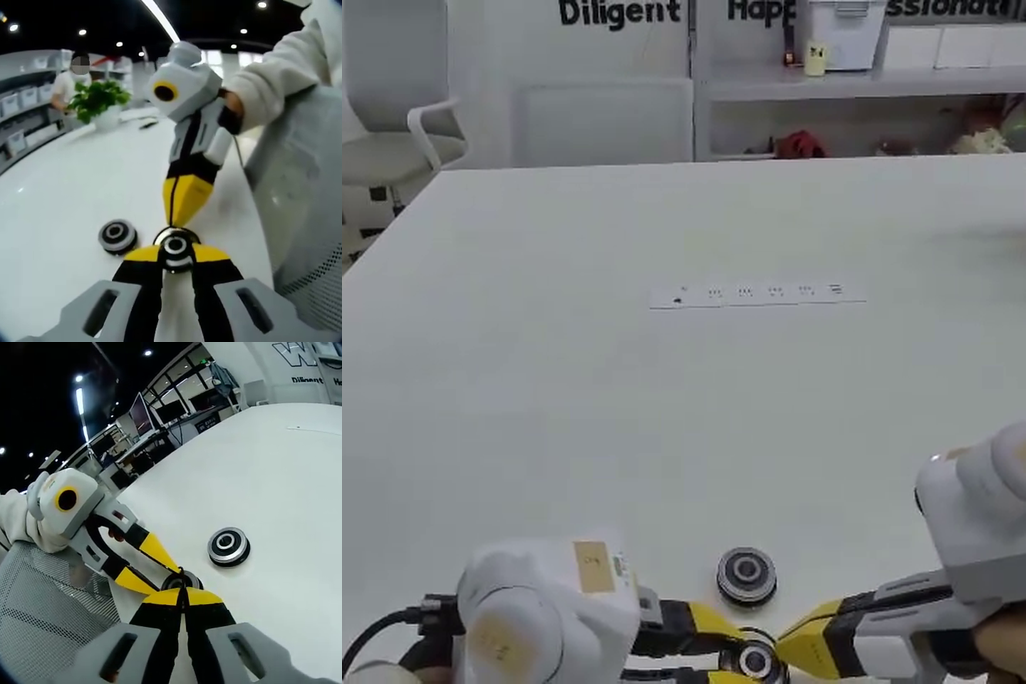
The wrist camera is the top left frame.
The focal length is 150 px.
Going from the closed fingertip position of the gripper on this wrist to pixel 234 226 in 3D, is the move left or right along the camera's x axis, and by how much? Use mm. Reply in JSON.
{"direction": "right", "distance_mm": 69}

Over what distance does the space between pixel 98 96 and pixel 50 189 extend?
0.555 meters

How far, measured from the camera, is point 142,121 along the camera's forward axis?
81.8 cm

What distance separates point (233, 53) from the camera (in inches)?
139.19

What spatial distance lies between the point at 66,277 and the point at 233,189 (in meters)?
0.254

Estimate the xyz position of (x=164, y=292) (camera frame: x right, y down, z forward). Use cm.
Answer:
(-0.6, 10.4, 9.9)

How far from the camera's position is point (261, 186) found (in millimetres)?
233

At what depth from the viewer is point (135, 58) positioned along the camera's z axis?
398.1 centimetres

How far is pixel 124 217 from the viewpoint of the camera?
187 millimetres

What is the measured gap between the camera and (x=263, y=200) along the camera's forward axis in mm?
215

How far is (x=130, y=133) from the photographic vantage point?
0.600m

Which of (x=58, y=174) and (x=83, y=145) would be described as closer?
(x=58, y=174)

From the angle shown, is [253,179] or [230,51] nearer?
[253,179]

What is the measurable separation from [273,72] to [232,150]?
0.215m

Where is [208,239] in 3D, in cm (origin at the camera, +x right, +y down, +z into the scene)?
(4.1, 7.2, 14.7)

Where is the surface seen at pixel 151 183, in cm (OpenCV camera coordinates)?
(-3.3, 2.2, 25.1)

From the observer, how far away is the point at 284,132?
0.198 m

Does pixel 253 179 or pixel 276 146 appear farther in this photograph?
pixel 253 179

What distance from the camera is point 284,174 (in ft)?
0.612

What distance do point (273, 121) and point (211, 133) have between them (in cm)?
18.3

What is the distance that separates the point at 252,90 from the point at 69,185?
381mm

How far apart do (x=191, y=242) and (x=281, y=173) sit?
0.597ft

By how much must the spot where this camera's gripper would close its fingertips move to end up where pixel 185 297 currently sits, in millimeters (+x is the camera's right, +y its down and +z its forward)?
(7, 44, -20)

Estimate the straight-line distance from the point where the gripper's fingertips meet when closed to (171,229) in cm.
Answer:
2.8

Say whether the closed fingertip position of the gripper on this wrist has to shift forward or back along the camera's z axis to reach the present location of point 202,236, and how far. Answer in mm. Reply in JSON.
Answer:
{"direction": "forward", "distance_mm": 37}

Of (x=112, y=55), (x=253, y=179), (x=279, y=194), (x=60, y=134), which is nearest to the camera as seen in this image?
(x=279, y=194)

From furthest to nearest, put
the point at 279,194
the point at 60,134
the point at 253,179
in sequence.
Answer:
1. the point at 60,134
2. the point at 253,179
3. the point at 279,194
